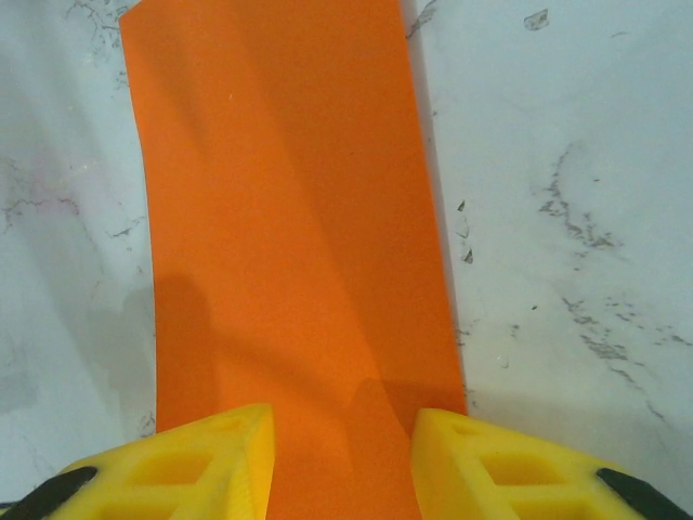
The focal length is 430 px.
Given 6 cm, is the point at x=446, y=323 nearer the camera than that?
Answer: no
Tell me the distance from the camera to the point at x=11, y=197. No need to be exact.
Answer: 21 cm
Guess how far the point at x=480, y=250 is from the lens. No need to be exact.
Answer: 8 cm
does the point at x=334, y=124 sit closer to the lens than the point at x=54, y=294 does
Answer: yes
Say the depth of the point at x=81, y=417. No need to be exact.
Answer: 18 cm
